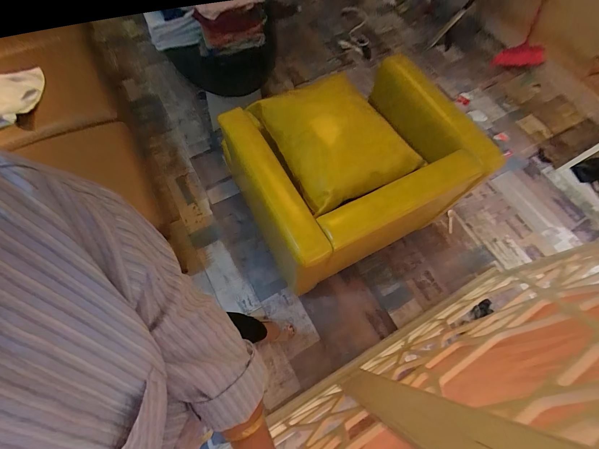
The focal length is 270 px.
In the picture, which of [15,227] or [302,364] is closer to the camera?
[15,227]

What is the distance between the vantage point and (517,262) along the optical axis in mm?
1463

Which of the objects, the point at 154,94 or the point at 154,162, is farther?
the point at 154,94

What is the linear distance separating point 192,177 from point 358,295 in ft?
3.53

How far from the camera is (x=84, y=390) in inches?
7.04

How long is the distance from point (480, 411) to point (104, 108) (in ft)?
5.73

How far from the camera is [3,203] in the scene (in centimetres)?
15.1

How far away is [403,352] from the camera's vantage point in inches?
42.88

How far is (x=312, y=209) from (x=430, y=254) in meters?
0.86

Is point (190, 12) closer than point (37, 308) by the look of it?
No

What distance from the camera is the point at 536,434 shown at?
0.36m

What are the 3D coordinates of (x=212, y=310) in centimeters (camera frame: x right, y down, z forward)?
(-10.6, 10.4, 33.3)

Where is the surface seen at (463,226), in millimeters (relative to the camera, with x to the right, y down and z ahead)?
(926, 9, 1546)

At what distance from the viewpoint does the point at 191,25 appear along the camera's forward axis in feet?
3.79

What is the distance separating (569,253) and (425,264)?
551mm

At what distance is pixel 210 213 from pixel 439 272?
4.103 feet

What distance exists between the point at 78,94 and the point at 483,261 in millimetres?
2203

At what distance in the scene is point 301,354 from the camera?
1281mm

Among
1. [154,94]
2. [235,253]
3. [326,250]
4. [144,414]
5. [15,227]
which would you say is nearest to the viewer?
[15,227]

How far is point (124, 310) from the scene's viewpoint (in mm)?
194

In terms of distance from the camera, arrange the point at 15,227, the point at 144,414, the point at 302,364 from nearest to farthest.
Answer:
the point at 15,227
the point at 144,414
the point at 302,364

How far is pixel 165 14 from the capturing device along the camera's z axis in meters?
1.26

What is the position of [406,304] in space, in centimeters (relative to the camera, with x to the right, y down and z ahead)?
(52.4, 39.1, 134.0)
